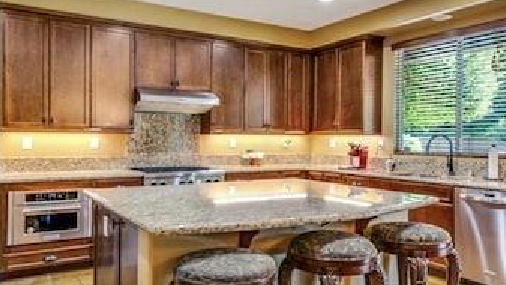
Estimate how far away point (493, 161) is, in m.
3.961
